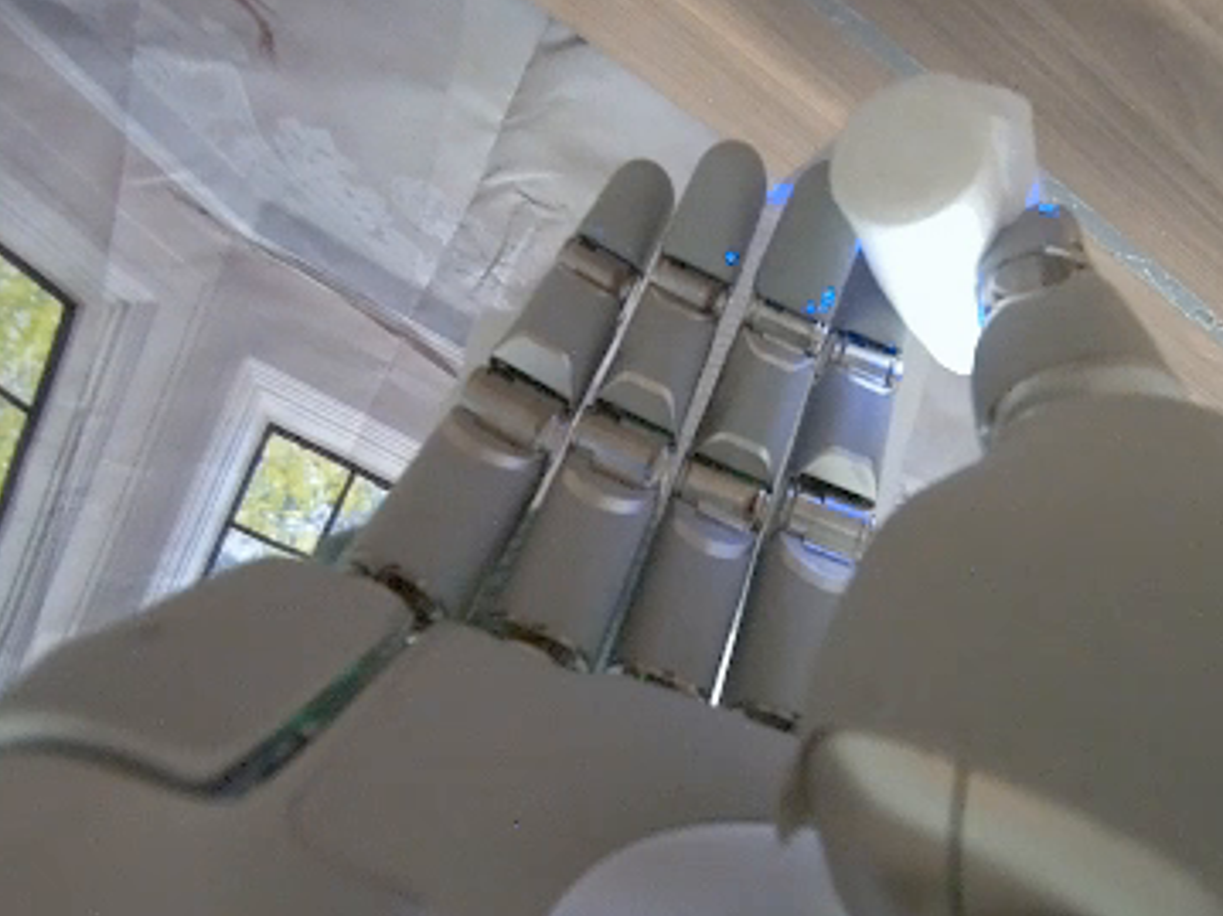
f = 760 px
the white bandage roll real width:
2.4 centimetres
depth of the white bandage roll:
10.4 centimetres
